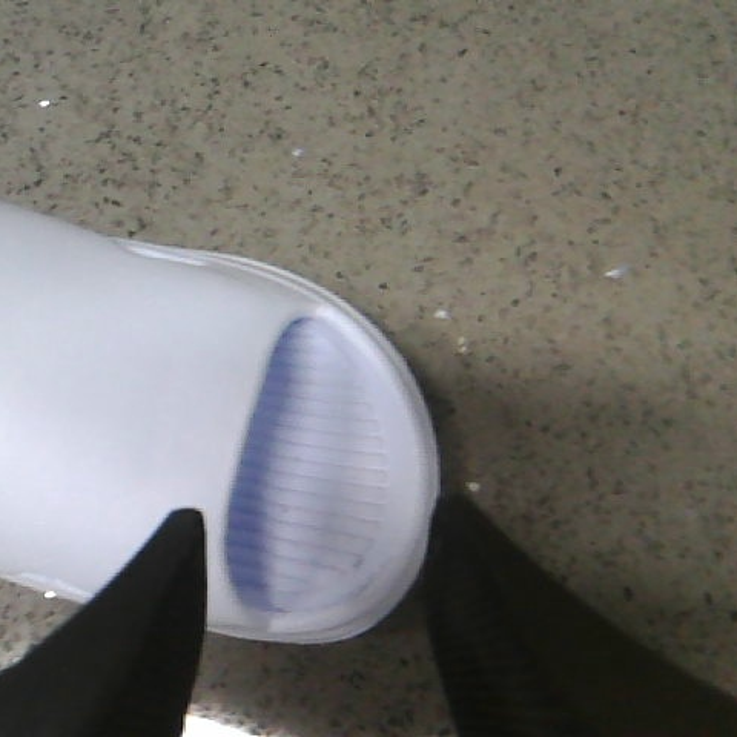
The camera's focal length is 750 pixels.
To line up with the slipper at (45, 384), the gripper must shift left.
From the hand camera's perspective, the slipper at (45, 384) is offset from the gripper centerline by 0.4 cm up.
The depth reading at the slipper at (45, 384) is 17.0 cm.
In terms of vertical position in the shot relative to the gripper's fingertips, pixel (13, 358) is further up.
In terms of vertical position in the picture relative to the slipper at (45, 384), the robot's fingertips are further down.
